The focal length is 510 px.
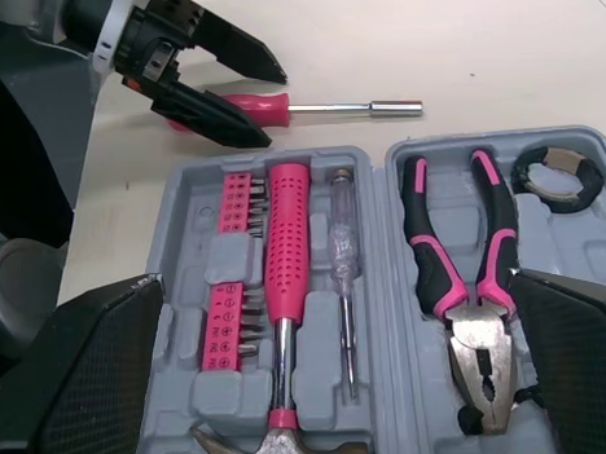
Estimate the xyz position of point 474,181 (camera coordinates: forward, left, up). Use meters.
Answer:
(0.285, -0.095, 0.025)

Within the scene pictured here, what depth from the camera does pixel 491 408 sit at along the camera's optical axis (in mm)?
204

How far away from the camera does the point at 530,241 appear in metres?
0.25

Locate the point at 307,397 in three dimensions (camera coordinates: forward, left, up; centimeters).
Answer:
(22.2, -0.2, -7.5)

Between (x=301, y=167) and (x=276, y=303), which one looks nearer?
(x=276, y=303)

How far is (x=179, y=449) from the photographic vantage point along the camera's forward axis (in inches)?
8.74

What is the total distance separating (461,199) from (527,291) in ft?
0.64

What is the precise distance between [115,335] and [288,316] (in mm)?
171

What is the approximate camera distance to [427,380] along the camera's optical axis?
0.715 feet

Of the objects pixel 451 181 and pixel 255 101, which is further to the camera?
pixel 255 101

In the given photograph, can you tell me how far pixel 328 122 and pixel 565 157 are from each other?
15.0 cm

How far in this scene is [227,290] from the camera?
26.0 cm

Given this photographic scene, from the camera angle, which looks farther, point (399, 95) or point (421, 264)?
point (399, 95)

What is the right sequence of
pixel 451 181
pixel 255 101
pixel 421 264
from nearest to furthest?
1. pixel 421 264
2. pixel 451 181
3. pixel 255 101

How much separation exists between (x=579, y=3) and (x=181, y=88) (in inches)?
13.06

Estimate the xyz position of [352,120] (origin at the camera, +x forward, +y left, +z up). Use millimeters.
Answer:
(353, -34, 73)

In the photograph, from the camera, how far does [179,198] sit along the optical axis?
303 mm

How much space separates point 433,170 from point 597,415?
0.23 m

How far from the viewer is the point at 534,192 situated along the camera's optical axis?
0.27 m

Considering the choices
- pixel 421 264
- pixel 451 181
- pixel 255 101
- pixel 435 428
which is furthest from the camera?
pixel 255 101

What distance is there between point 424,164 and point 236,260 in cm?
11.7

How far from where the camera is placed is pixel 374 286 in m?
0.25

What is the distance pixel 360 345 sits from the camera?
0.769 feet
